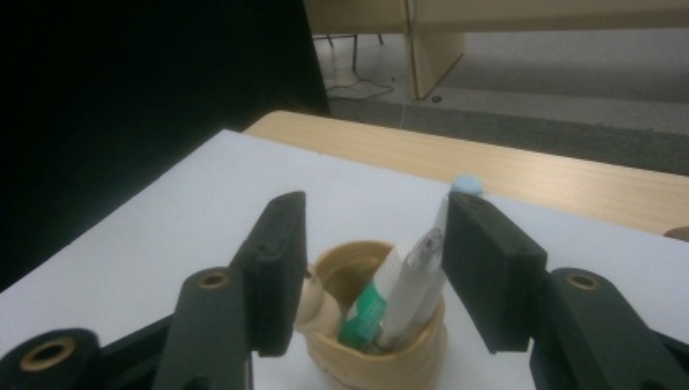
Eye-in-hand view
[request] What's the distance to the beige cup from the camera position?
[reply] roughly 8.6 in
